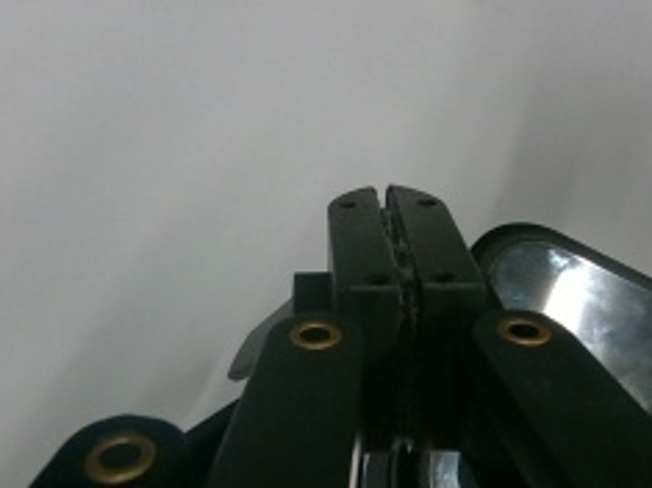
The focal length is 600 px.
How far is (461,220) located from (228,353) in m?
0.105

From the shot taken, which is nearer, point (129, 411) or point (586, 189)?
point (129, 411)

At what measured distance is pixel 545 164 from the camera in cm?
26.0

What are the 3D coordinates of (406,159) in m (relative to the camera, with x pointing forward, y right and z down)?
(0.241, 0.032, -0.034)

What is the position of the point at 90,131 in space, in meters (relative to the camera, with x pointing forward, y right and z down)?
(0.210, -0.081, -0.039)

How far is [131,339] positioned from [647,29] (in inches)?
12.07

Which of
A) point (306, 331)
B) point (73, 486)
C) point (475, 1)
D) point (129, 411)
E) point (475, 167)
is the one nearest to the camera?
point (73, 486)

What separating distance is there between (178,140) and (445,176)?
10.5cm

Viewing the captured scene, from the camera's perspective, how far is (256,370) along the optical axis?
7.1 centimetres

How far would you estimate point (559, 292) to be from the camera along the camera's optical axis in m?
0.118

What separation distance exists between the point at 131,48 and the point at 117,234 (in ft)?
0.254

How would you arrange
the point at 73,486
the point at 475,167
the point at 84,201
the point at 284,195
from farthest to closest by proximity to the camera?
the point at 475,167
the point at 284,195
the point at 84,201
the point at 73,486

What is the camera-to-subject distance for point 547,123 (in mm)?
271

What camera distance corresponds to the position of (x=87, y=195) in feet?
0.656

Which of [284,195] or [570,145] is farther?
[570,145]

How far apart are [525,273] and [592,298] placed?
1.4cm

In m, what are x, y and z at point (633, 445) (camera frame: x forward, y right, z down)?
(0.057, 0.030, 0.019)

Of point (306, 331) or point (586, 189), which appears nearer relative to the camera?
point (306, 331)

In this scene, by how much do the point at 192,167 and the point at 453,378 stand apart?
153 millimetres

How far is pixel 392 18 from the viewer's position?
0.273 metres

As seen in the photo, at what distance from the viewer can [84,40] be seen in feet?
0.739

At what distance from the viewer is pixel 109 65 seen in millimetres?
224

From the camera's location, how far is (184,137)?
0.718 feet
